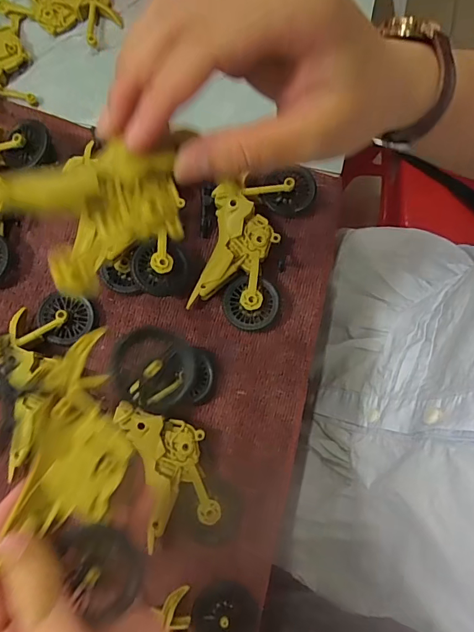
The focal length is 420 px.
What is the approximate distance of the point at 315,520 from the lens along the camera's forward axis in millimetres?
364

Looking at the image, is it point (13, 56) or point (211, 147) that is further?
point (13, 56)

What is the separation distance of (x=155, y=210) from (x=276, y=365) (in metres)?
0.160

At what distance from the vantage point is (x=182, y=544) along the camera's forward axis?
0.258 metres

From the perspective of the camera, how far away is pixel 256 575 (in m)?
0.254

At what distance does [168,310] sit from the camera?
0.291 metres

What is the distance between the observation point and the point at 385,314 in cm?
37.5

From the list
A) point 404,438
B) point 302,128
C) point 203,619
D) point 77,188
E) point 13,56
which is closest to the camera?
point 77,188

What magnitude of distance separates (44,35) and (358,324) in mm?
350

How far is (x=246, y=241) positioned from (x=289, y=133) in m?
0.123

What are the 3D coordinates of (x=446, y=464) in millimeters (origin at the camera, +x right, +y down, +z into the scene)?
(114, 81, 236)

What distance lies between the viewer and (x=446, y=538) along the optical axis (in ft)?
0.738

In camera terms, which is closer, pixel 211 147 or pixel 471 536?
pixel 211 147

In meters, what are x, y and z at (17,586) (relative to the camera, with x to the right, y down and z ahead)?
(-0.076, 0.094, 0.142)

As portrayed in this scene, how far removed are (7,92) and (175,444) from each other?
290 mm

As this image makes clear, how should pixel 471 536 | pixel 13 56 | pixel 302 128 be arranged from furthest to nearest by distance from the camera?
pixel 13 56, pixel 471 536, pixel 302 128

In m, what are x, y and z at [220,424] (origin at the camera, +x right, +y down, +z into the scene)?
(-0.011, 0.071, 0.275)

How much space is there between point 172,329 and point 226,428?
2.95 inches

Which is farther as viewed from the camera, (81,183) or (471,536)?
(471,536)

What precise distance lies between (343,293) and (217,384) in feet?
0.579

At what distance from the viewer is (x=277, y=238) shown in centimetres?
28.7

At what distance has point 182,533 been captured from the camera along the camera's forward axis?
260 mm

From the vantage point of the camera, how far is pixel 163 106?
0.149m
